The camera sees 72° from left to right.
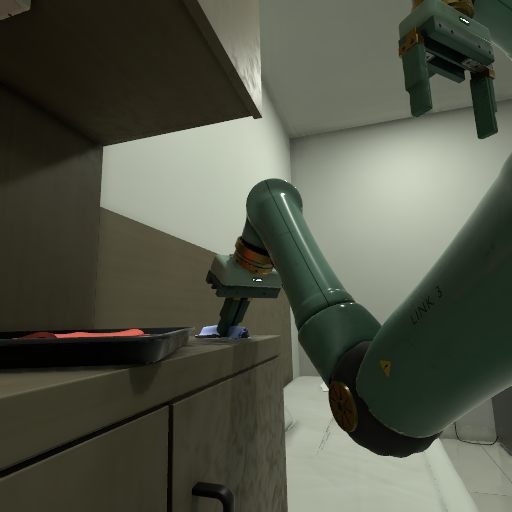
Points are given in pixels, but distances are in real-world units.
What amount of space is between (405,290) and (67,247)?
2.51 metres

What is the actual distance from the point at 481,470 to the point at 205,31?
2470 mm

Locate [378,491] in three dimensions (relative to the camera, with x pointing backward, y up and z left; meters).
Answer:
(-0.810, -0.541, -0.281)

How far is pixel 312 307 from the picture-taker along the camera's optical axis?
14.16 inches

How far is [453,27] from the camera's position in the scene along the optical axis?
39.8cm

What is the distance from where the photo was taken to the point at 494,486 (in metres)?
1.77

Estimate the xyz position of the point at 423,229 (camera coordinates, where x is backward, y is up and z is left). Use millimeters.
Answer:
(-2719, 204, -1292)

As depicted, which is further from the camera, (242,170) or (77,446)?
(242,170)

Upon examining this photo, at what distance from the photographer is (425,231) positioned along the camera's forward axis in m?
2.71

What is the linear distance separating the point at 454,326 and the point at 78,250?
28.87 inches

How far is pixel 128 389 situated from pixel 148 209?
33.13 inches

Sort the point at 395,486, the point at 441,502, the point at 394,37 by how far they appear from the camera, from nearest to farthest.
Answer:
the point at 441,502 → the point at 395,486 → the point at 394,37

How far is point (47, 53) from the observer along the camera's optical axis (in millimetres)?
543

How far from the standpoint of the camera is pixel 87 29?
1.641ft

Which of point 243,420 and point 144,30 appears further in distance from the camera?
point 144,30

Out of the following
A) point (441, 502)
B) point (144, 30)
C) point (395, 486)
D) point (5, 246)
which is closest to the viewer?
point (144, 30)

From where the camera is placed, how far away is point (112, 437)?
0.22m

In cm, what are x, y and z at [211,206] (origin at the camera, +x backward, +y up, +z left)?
(-143.9, 20.2, 18.2)

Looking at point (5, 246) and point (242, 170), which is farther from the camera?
point (242, 170)

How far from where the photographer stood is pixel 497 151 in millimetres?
2646

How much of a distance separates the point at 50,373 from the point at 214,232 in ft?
4.07

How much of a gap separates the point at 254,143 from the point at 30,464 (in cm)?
208.8

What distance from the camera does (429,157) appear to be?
9.154 feet
